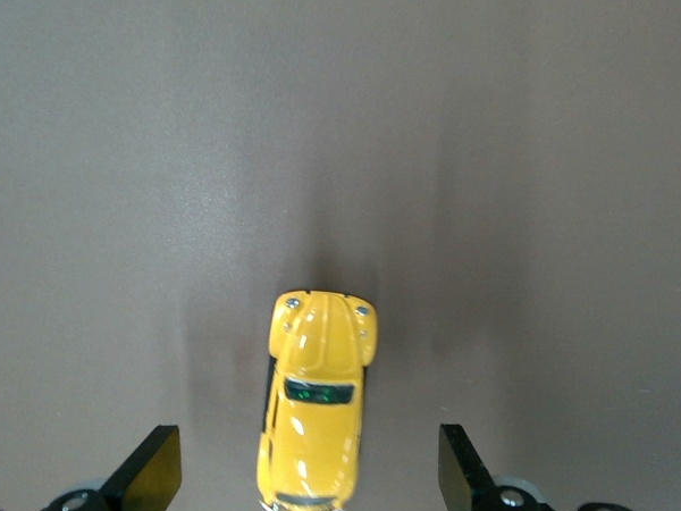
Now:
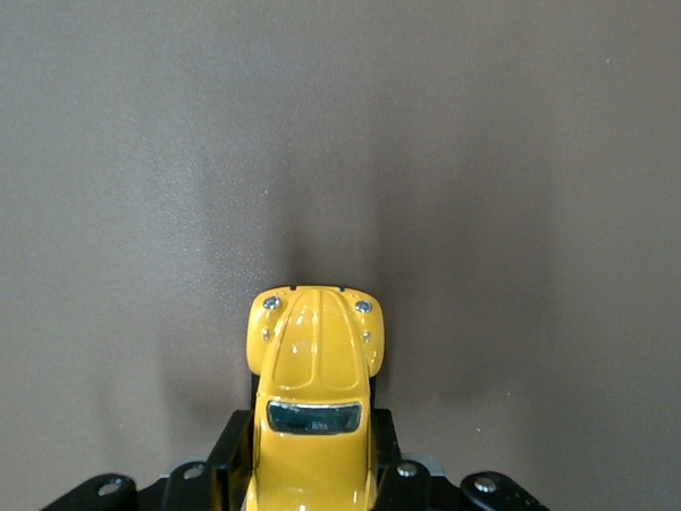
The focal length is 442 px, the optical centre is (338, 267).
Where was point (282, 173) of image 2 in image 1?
[297, 198]
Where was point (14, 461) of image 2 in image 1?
[75, 412]
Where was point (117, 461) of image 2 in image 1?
[155, 417]
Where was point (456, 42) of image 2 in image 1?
[438, 104]
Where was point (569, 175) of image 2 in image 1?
[521, 210]
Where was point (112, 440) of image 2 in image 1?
[152, 400]
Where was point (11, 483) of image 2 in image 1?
[72, 429]
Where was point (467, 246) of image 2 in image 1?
[438, 262]
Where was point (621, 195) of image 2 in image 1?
[562, 228]
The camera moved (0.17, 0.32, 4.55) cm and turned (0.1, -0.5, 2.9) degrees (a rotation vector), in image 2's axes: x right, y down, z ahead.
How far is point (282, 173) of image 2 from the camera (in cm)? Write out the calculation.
In image 1: (297, 198)
Lens distortion: small
With the camera's turn undone = (297, 198) rotated by (-0.1, 0.5, -2.9) degrees = (297, 201)
Parallax in y = 201 - 173 = 28 px
Pixels from centre = 201 - 267 = -66 px
Depth = (focal length × move down - pixels from centre × move ahead) / parallax = (442 × 0.32 - (-66) × 4.55) / 28 = (141.44 - (-300.3)) / 28 = 441.74 / 28 = 15.8 cm
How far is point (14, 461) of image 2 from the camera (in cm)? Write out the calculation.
In image 1: (75, 412)
Lens distortion: small
With the camera's turn undone = (75, 412) rotated by (-0.1, 0.5, -2.9) degrees = (88, 425)
Parallax in x = 88 - 14 = 74 px
Pixels from centre = 88 - 338 = -250 px
Depth = (focal length × move right - pixels from centre × move ahead) / parallax = (442 × 0.17 - (-250) × 4.55) / 74 = (75.14 - (-1137.5)) / 74 = 1212.64 / 74 = 16.4 cm
